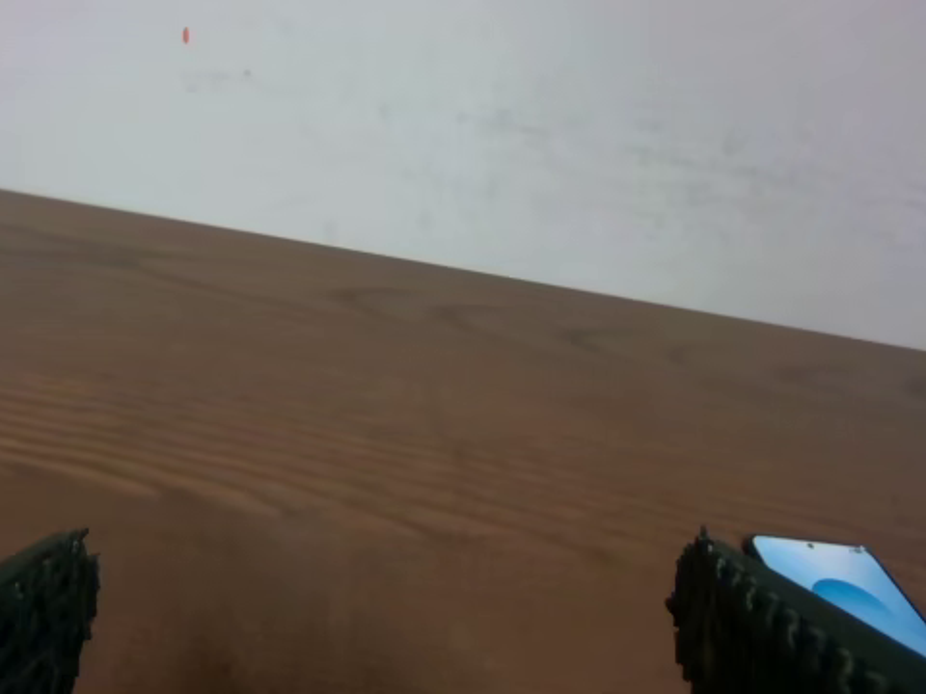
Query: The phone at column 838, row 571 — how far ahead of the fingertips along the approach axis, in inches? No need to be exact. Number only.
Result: 7
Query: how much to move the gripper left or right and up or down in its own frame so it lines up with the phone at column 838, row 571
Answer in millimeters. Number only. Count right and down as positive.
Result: [245, 187]
